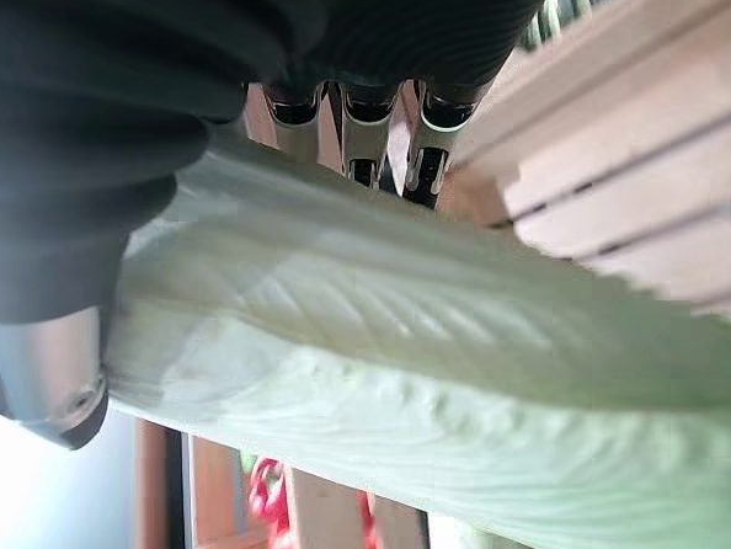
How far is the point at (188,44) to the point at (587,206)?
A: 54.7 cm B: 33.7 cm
A: 54.7 cm
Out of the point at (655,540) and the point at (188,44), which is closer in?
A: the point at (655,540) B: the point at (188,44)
B: the point at (188,44)
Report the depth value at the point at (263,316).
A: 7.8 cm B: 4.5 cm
A: 7.8 cm
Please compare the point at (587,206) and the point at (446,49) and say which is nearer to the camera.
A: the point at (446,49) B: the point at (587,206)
A: the point at (446,49)
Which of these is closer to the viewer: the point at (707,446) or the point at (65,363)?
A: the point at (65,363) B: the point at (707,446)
A: the point at (65,363)
